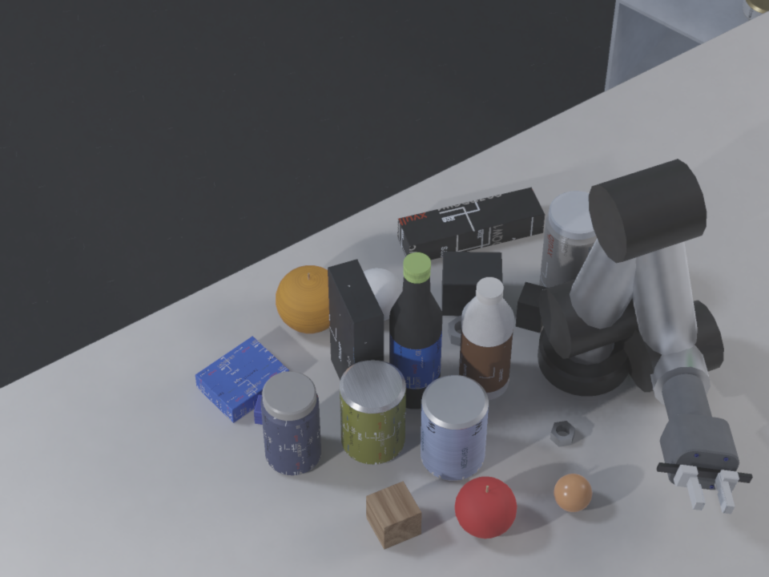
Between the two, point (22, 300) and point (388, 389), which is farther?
point (22, 300)

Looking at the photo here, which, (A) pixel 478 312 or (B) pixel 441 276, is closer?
(A) pixel 478 312

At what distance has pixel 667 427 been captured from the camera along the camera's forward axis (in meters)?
2.088

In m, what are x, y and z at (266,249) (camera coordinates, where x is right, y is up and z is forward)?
(-0.220, 0.072, 3.530)

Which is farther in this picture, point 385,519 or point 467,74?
point 467,74

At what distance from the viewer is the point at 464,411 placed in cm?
208.5

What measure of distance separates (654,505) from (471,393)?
248 millimetres

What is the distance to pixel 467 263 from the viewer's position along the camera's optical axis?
7.492 feet

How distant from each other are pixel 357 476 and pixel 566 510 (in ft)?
0.791

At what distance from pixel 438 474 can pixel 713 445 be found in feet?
1.028

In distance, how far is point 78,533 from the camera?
2114 mm

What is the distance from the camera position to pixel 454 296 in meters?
2.280

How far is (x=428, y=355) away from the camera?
2148 millimetres

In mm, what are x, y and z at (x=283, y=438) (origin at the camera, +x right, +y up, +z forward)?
(-112, -167, 2101)

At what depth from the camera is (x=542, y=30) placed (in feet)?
12.818

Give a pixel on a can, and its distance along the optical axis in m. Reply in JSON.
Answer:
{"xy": [372, 412], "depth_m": 2.088}

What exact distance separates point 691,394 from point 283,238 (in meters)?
1.539

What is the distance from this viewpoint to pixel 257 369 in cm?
222.6
